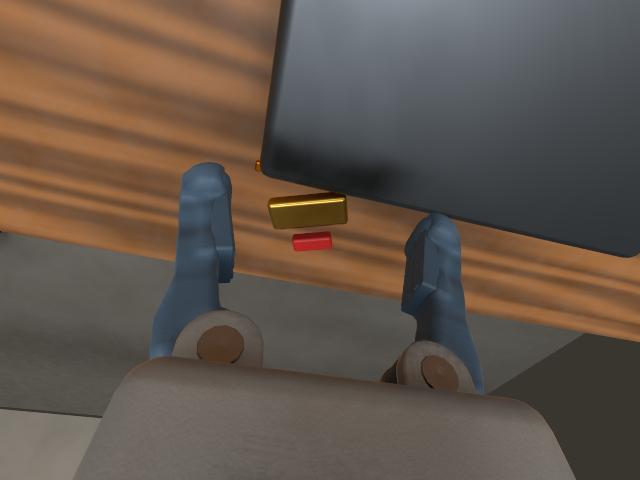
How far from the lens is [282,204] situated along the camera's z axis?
18.8 centimetres

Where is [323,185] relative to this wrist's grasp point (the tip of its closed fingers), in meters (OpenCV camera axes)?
(0.000, -0.020, 0.055)

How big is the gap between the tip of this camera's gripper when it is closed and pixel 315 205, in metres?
0.065

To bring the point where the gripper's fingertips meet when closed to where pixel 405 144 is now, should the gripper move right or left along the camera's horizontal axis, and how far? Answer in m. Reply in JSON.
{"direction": "right", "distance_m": 0.042}

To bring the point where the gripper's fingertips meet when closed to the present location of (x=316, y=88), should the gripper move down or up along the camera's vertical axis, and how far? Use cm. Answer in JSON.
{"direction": "up", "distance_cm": 5.8}

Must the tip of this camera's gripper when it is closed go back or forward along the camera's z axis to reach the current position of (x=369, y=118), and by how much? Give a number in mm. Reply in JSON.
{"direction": "forward", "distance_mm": 27}

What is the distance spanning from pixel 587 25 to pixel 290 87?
12.3 cm

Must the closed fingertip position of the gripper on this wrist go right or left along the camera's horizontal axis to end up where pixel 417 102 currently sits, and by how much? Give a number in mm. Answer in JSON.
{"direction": "right", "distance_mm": 44}

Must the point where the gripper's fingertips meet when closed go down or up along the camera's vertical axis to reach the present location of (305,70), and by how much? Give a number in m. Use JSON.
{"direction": "up", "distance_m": 0.063}

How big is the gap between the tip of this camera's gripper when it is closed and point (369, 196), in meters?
0.067

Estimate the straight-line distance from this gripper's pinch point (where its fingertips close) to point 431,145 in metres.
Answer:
0.076

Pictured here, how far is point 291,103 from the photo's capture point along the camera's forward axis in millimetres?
145

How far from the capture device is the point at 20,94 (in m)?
0.243

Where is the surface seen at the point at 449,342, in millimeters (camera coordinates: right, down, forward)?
(34, 27, 81)

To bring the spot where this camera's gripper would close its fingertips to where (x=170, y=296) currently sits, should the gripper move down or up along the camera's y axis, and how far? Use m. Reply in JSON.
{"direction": "down", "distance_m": 0.025}

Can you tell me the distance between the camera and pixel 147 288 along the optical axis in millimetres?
1771

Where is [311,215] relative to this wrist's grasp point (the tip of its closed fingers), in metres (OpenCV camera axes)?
(-0.008, -0.004, 0.070)

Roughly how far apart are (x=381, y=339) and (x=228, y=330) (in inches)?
87.16

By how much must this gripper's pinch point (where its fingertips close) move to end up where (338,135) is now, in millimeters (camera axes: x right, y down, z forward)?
(7, -42, 33)

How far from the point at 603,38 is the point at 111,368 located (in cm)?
318.7
